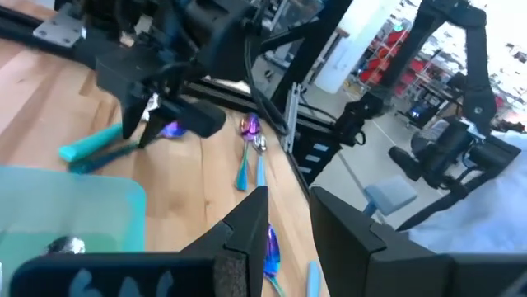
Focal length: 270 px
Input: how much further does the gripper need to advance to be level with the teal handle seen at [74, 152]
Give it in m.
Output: Approximately 0.175 m.
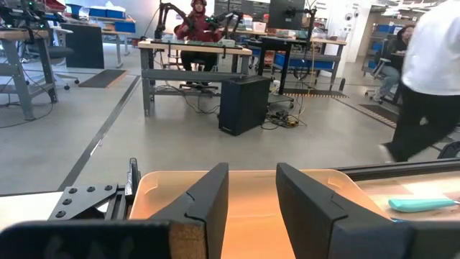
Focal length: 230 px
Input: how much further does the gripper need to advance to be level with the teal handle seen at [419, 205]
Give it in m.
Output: Approximately 0.190 m.
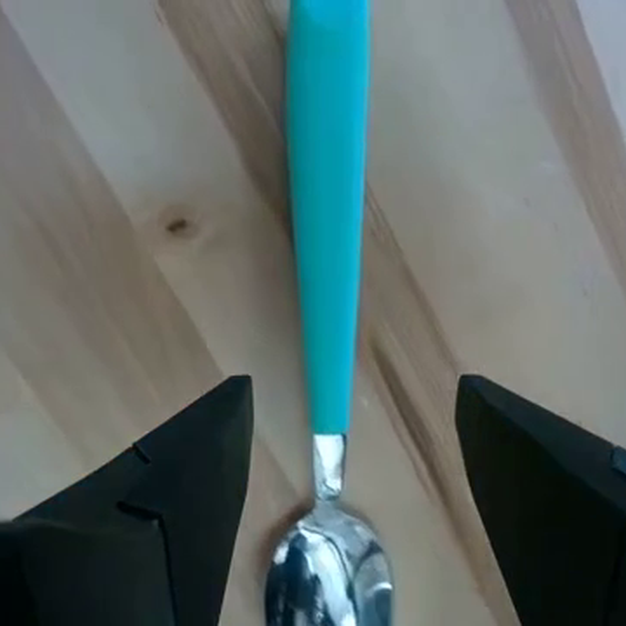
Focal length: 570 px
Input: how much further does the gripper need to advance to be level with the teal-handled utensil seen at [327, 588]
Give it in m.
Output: Approximately 0.028 m.
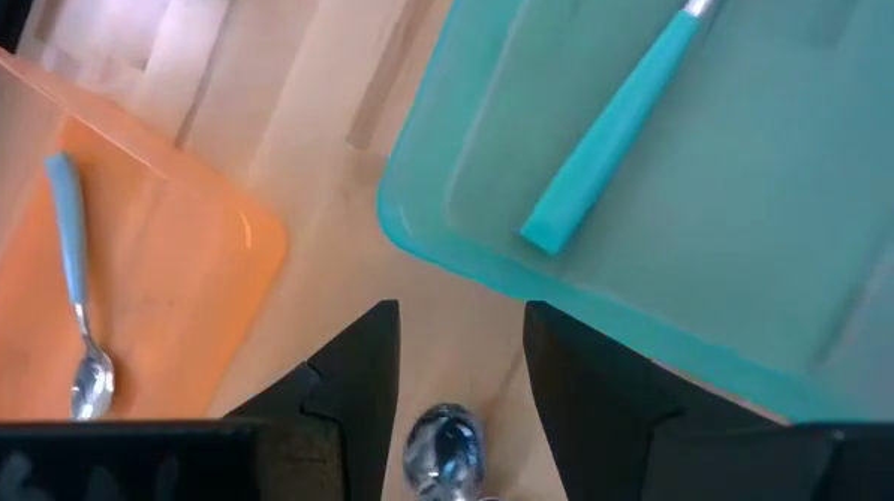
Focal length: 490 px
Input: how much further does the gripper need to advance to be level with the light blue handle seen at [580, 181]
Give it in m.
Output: Approximately 0.100 m.
